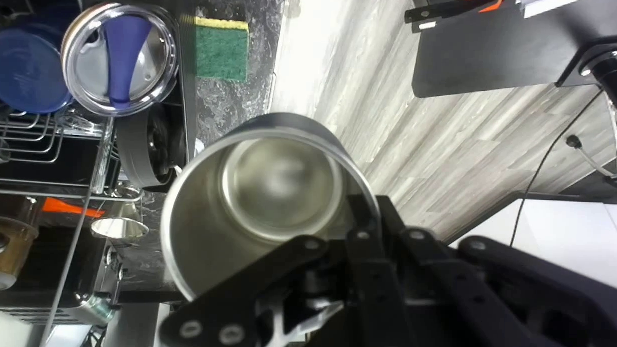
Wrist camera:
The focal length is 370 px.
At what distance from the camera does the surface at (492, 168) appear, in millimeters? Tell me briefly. The surface at (492, 168) is at a depth of 2392 mm.
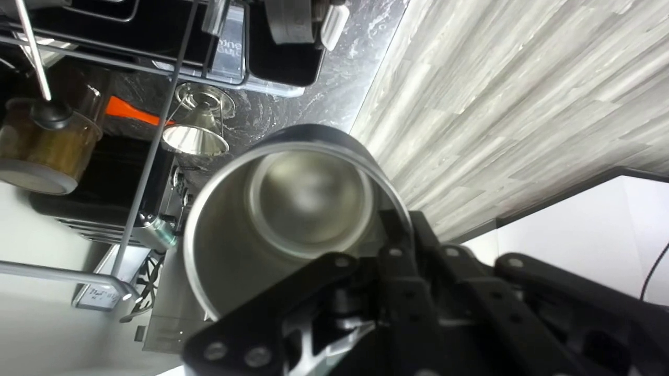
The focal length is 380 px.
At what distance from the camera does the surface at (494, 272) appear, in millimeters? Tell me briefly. The surface at (494, 272) is at a depth of 121 mm.
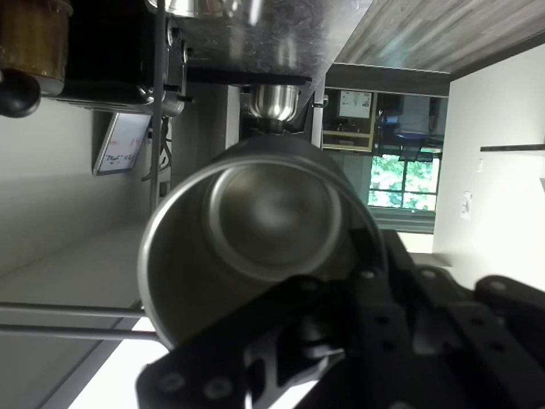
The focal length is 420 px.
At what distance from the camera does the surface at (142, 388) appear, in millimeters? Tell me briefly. The surface at (142, 388) is at a depth of 81 mm.
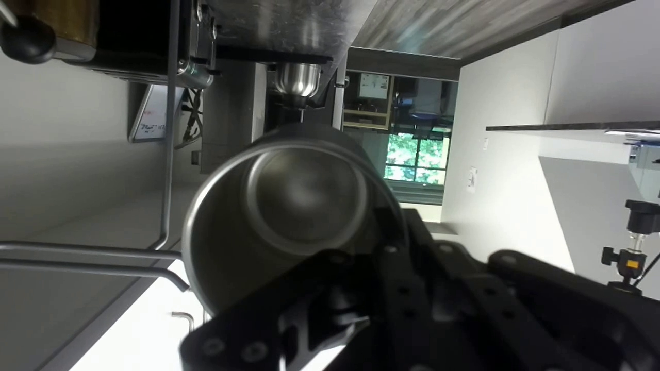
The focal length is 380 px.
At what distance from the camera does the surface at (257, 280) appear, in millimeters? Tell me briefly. The surface at (257, 280) is at a depth of 189 mm.
